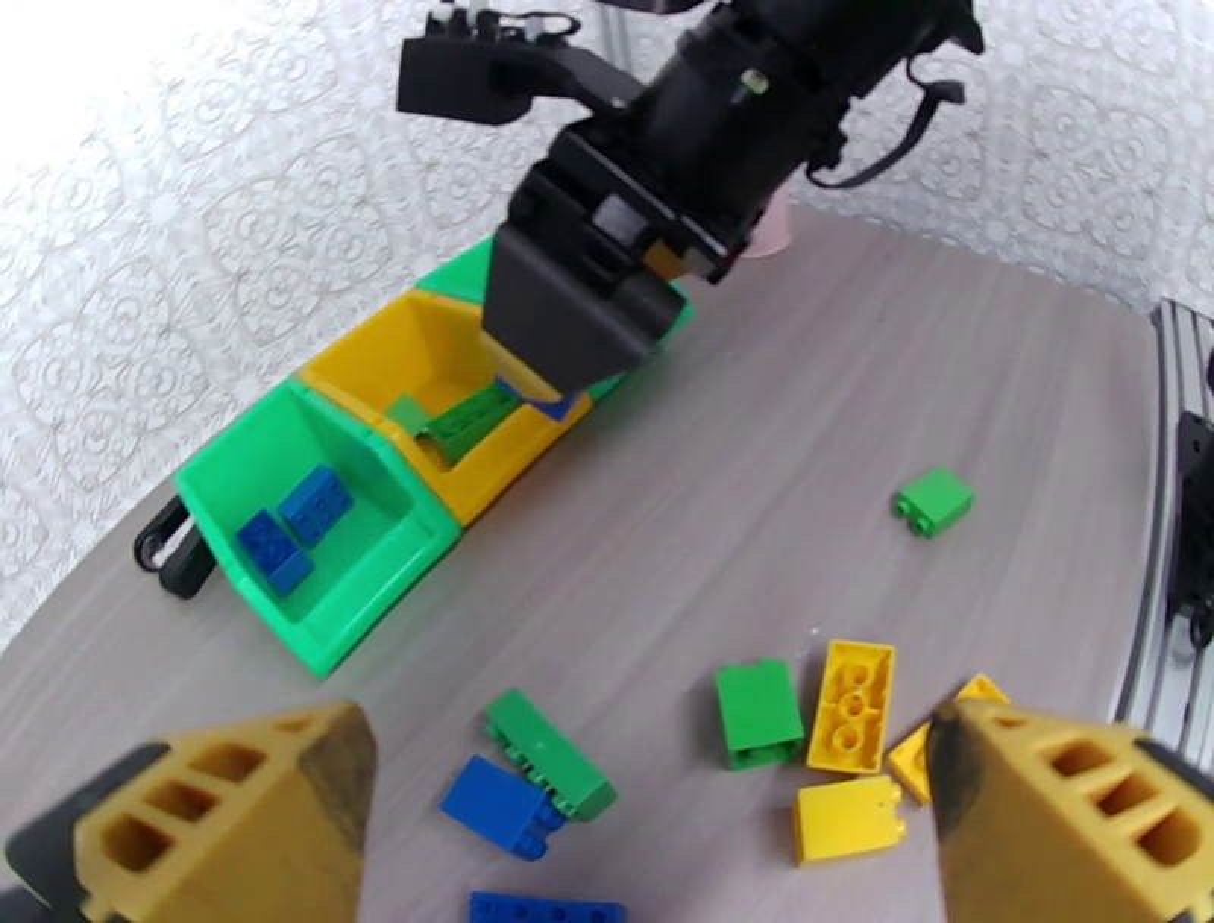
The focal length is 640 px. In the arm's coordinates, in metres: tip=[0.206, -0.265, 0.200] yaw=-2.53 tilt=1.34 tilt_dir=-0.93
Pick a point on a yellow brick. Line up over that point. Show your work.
Yellow brick: pixel (855, 702)
Spot straight below the gripper: (697, 894)
Gap right in the picture ≈ 0.077 m
Gap up in the picture ≈ 0.079 m
Picture right, in the arm's axes = (cos(yaw), sin(yaw)) = (cos(-2.53), sin(-2.53)) = (-0.819, -0.574)
Picture up, in the arm's axes = (-sin(yaw), cos(yaw)) = (0.574, -0.819)
Move = gap right * picture right + gap up * picture up = 0.077 * (-0.819, -0.574) + 0.079 * (0.574, -0.819) = (-0.018, -0.109) m
New position = tip + move = (0.206, -0.265) + (-0.018, -0.109) = (0.188, -0.374) m
Distance to move = sqrt((-0.018)^2 + (-0.109)^2) = 0.110 m
Lined up before the move (within 0.02 m)? 0.110 >= 0.02, so no
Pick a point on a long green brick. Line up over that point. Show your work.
Long green brick: pixel (551, 752)
Spot straight below the gripper: (697, 894)
Gap right in the picture ≈ -0.058 m
Gap up in the picture ≈ 0.062 m
Picture right, in the arm's axes = (cos(yaw), sin(yaw)) = (cos(-2.53), sin(-2.53)) = (-0.819, -0.574)
Picture up, in the arm's axes = (-sin(yaw), cos(yaw)) = (0.574, -0.819)
Move = gap right * picture right + gap up * picture up = -0.058 * (-0.819, -0.574) + 0.062 * (0.574, -0.819) = (0.083, -0.017) m
New position = tip + move = (0.206, -0.265) + (0.083, -0.017) = (0.289, -0.282) m
Distance to move = sqrt(0.083^2 + (-0.017)^2) = 0.085 m
Lined up before the move (within 0.02 m)? 0.085 >= 0.02, so no
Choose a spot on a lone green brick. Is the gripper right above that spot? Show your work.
Lone green brick: pixel (935, 498)
Spot straight below the gripper: (697, 894)
Gap right in the picture ≈ 0.151 m
Gap up in the picture ≈ 0.192 m
Picture right, in the arm's axes = (cos(yaw), sin(yaw)) = (cos(-2.53), sin(-2.53)) = (-0.819, -0.574)
Picture up, in the arm's axes = (-sin(yaw), cos(yaw)) = (0.574, -0.819)
Move = gap right * picture right + gap up * picture up = 0.151 * (-0.819, -0.574) + 0.192 * (0.574, -0.819) = (-0.013, -0.244) m
New position = tip + move = (0.206, -0.265) + (-0.013, -0.244) = (0.193, -0.509) m
Distance to move = sqrt((-0.013)^2 + (-0.244)^2) = 0.244 m
Lined up (within 0.02 m)? 0.244 >= 0.02, so no
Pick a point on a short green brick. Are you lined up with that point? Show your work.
Short green brick: pixel (754, 709)
Spot straight below the gripper: (697, 894)
Gap right in the picture ≈ 0.029 m
Gap up in the picture ≈ 0.076 m
Picture right, in the arm's axes = (cos(yaw), sin(yaw)) = (cos(-2.53), sin(-2.53)) = (-0.819, -0.574)
Picture up, in the arm's axes = (-sin(yaw), cos(yaw)) = (0.574, -0.819)
Move = gap right * picture right + gap up * picture up = 0.029 * (-0.819, -0.574) + 0.076 * (0.574, -0.819) = (0.020, -0.079) m
New position = tip + move = (0.206, -0.265) + (0.020, -0.079) = (0.226, -0.344) m
Distance to move = sqrt(0.020^2 + (-0.079)^2) = 0.081 m
Lined up (within 0.02 m)? 0.081 >= 0.02, so no
